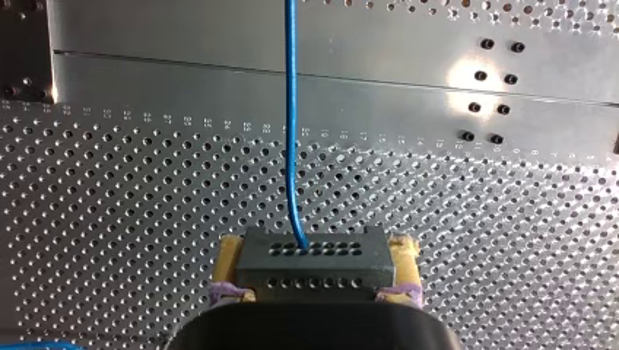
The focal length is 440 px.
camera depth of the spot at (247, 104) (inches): 17.6
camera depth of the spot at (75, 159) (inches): 18.1
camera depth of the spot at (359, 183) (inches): 18.7
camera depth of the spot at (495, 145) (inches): 18.2
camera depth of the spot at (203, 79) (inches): 17.2
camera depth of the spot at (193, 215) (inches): 18.9
